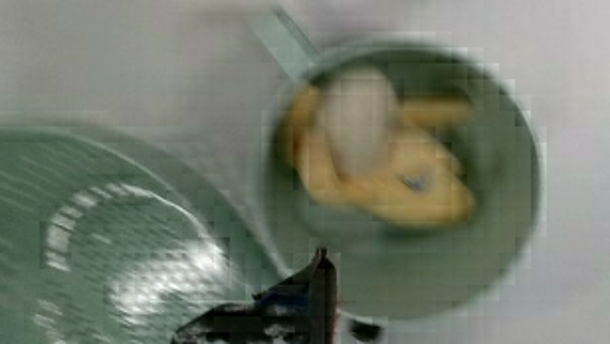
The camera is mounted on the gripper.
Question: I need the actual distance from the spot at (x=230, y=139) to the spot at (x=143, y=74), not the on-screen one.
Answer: about 6.1 centimeters

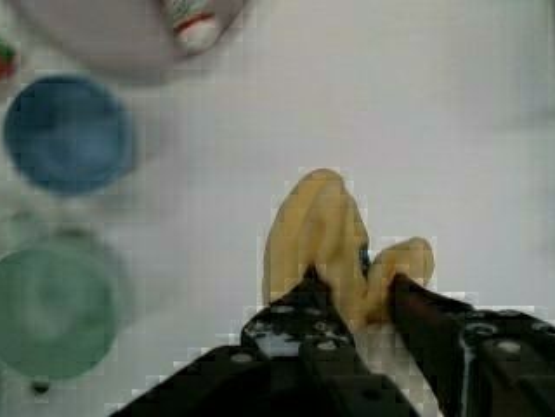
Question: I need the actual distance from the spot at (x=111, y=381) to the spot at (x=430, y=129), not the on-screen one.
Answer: about 39.3 centimeters

